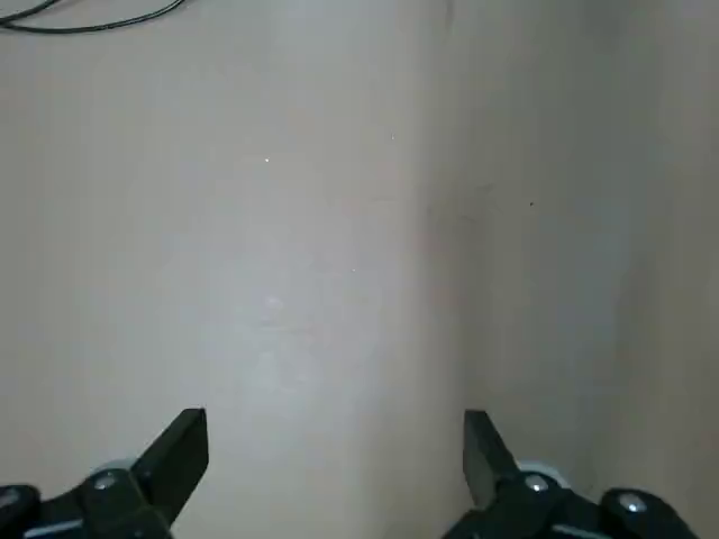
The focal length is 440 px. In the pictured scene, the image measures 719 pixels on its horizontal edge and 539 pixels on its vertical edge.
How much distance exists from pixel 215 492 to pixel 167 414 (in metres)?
0.127

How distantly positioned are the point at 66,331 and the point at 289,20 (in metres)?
0.495

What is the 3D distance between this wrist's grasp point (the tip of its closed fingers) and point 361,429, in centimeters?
45.4

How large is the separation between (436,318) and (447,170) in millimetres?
187

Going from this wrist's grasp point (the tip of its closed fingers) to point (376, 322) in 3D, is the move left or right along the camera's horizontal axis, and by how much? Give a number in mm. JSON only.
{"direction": "right", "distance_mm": 28}

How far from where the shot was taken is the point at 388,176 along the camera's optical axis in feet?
1.782

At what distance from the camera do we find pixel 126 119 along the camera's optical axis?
54.4 centimetres

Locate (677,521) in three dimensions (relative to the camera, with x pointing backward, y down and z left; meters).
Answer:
(-0.084, 0.048, -0.062)

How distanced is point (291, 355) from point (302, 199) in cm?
20.3

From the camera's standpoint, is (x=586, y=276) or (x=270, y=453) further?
(x=270, y=453)

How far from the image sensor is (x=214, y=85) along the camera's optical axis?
1.759ft

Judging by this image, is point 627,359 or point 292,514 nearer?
point 627,359

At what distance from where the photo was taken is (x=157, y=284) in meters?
0.568

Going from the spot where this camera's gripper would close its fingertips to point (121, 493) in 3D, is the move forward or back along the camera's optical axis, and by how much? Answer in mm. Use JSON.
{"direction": "back", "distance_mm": 63}

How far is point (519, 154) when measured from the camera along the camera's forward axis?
535 millimetres

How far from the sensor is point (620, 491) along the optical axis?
0.309ft

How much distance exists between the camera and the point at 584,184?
537mm

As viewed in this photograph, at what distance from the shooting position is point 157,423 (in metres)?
0.590

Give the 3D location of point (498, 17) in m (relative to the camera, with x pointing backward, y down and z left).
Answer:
(-0.518, -0.310, -0.164)

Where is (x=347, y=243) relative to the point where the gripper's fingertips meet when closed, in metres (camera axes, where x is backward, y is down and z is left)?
(-0.398, -0.092, 0.009)

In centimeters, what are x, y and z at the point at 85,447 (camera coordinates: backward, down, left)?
(-59.7, 23.8, 38.1)

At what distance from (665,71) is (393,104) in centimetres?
32.8

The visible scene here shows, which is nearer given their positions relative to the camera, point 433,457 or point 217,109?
point 217,109

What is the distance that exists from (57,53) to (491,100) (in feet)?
1.770

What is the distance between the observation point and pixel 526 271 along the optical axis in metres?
0.551
